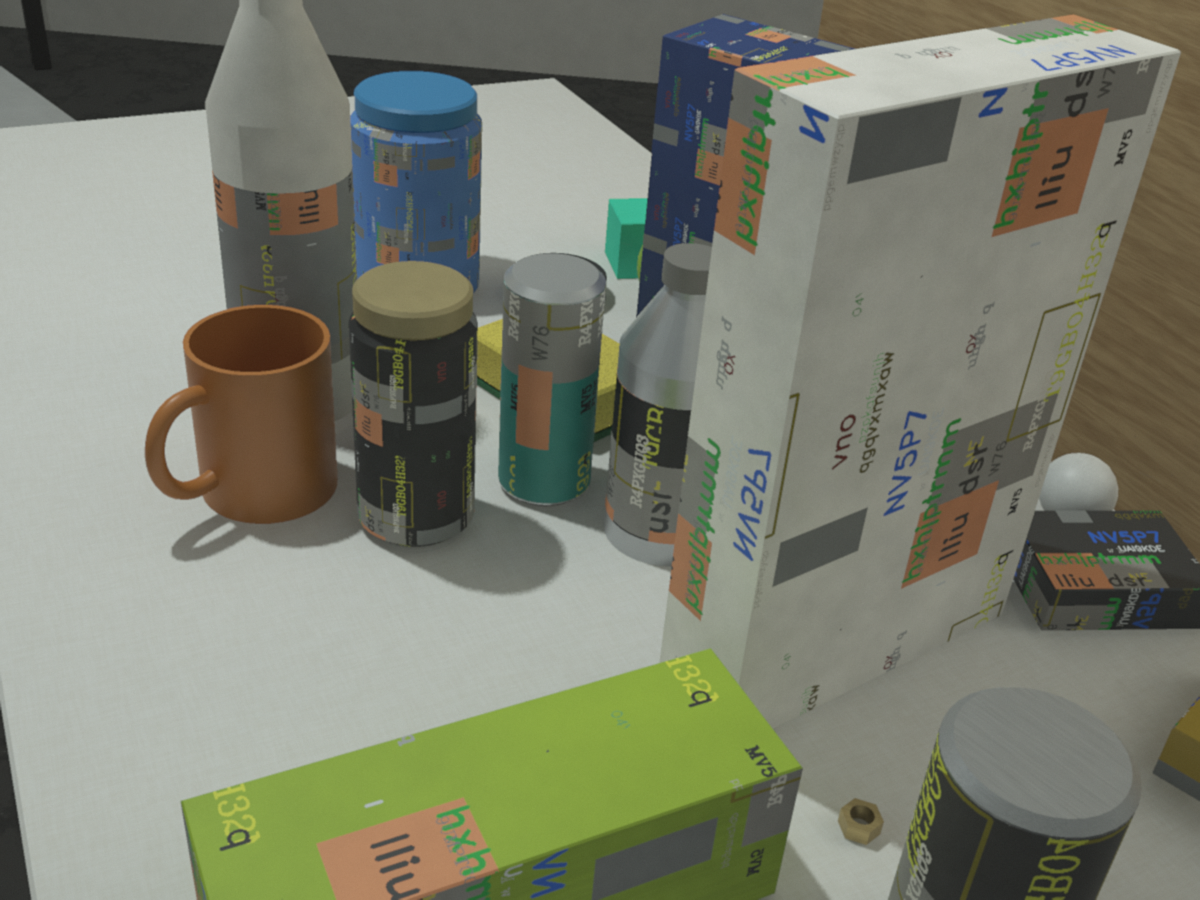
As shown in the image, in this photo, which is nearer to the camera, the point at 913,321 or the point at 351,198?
the point at 913,321

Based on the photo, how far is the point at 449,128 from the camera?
0.838 meters

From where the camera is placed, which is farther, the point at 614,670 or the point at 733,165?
the point at 614,670

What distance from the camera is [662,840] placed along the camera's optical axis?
1.531ft

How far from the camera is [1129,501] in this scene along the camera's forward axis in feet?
3.913

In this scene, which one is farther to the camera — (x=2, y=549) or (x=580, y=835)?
(x=2, y=549)

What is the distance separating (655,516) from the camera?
674 millimetres

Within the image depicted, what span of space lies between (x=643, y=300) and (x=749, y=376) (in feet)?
1.102

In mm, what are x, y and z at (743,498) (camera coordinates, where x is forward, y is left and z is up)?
(520, -57, -19)

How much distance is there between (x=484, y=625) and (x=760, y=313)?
0.798 feet

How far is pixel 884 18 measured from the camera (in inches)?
53.74

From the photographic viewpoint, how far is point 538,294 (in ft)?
2.145

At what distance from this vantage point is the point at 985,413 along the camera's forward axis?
1.853ft

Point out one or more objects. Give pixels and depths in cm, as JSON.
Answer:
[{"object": "can", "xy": [549, 377], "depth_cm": 67.6}]

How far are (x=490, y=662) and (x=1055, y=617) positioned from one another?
28.8 centimetres

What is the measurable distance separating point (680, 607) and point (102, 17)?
3757 millimetres

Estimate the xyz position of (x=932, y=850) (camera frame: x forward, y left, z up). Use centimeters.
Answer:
(44.2, -11.3, -13.6)

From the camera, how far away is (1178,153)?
107.0 cm
